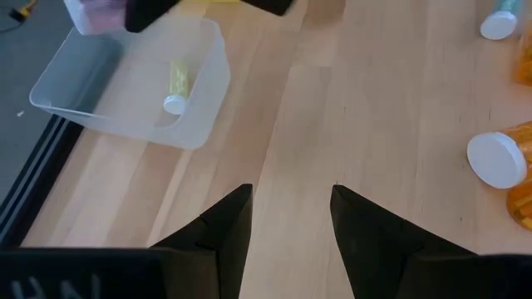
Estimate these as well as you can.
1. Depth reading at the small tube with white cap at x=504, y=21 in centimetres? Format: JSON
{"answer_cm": 26.2}
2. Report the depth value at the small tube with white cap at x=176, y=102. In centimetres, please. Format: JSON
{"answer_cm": 29.3}
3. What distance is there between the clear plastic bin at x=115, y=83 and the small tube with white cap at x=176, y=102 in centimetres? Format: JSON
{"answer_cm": 12.3}
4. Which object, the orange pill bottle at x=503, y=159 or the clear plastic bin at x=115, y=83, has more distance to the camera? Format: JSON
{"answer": "clear plastic bin"}
